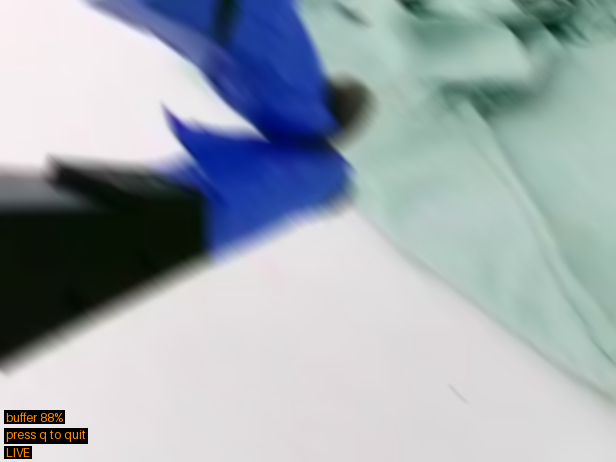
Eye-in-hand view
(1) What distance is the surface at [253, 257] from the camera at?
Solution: 28.5 cm
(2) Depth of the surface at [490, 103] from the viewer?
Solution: 31.9 cm
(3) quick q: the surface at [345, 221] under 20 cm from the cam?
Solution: Nope
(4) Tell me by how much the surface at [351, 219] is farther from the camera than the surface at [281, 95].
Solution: 16.6 cm
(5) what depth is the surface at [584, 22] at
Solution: 35.3 cm
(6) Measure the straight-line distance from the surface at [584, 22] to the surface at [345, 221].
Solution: 15.5 cm
